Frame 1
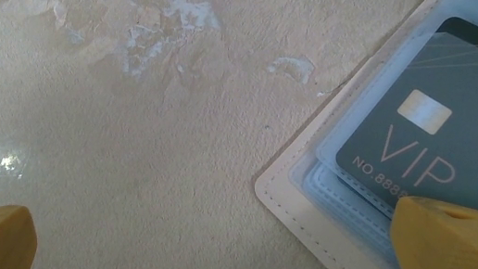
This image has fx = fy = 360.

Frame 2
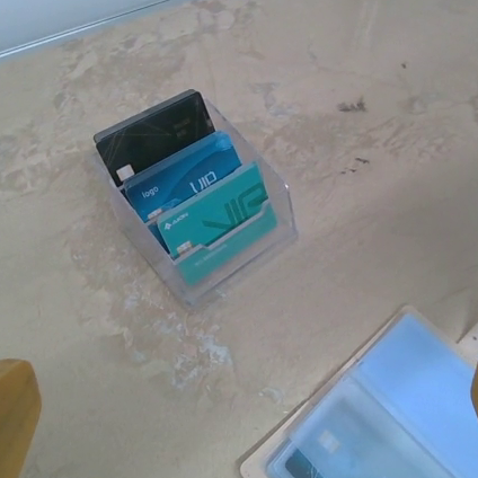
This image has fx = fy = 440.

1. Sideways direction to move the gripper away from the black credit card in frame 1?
left
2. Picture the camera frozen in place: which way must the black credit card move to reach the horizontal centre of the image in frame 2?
right
